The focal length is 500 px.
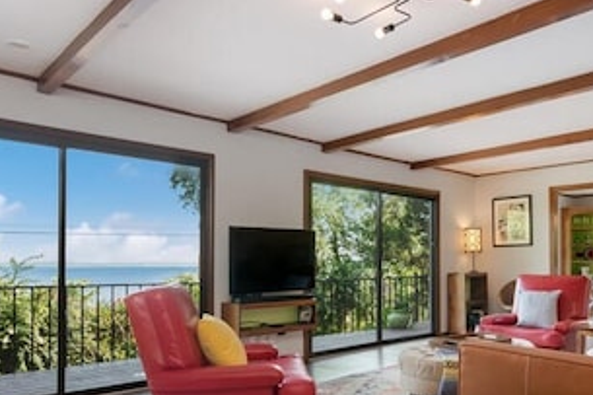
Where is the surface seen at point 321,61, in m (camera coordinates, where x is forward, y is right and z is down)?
(3.72, 0.20, -0.94)

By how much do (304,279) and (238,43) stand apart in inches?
110

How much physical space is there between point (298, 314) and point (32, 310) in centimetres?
256

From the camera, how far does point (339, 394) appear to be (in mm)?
4056

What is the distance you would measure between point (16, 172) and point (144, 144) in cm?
108

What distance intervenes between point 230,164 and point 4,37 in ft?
7.38

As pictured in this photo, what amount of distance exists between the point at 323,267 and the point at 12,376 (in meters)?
3.50

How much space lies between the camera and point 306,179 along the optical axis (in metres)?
5.88

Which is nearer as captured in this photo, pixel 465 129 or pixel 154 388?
pixel 154 388

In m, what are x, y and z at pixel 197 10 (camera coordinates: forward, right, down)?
(3.04, -0.55, -1.03)

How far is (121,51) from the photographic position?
12.0ft

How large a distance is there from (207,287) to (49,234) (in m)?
1.42

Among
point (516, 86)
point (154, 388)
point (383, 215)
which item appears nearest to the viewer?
point (154, 388)

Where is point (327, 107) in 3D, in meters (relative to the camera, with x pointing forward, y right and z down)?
(4.78, 0.31, -0.79)

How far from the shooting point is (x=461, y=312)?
7208mm

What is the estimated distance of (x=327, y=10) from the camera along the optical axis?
2.88 meters

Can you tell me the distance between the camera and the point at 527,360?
2.00 m

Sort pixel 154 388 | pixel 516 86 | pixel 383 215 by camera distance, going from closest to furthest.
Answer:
pixel 154 388, pixel 516 86, pixel 383 215

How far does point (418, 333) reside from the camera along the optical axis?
276 inches

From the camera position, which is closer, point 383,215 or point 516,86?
point 516,86

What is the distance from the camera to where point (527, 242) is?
731cm

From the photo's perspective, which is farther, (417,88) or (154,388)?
(417,88)

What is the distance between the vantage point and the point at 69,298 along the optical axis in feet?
14.1
